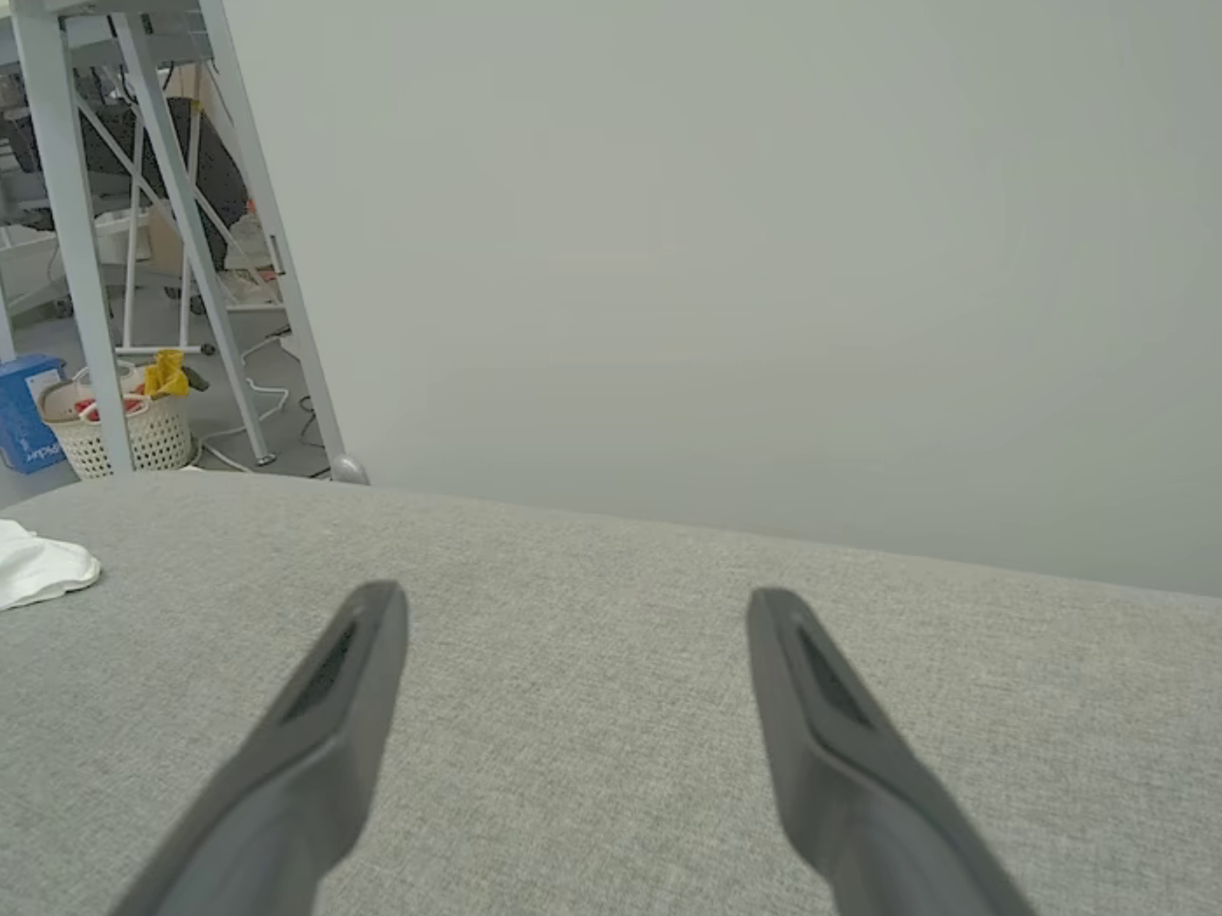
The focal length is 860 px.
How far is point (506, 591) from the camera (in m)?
0.352
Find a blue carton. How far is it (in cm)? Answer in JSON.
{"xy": [9, 383], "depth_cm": 162.2}
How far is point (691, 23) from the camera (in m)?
0.489
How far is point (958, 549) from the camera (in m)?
0.550
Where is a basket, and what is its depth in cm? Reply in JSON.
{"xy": [156, 415], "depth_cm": 149.2}
